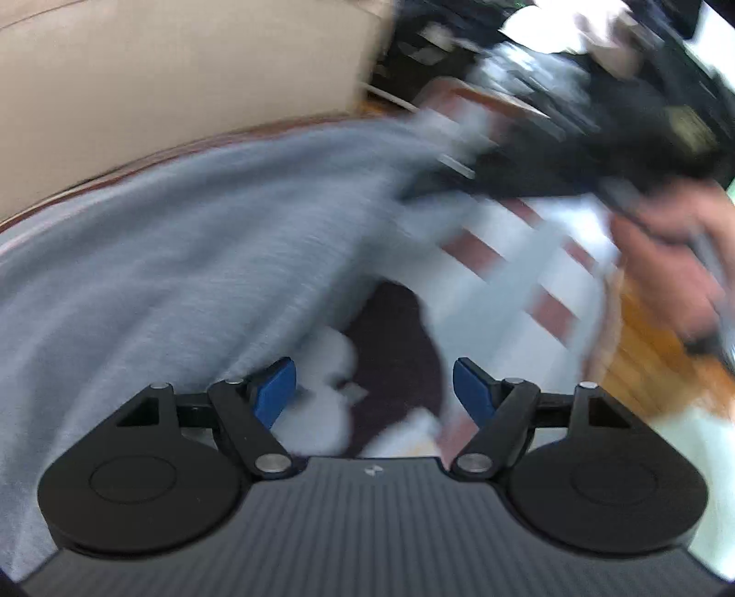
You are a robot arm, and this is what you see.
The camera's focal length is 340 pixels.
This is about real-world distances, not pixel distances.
| the spot at (x=178, y=549) / the spot at (x=623, y=464) distance | 0.087 m |
| depth reading for the spot at (x=132, y=477) | 0.050 m |
| viewer distance to the spot at (x=623, y=464) | 0.053 m |
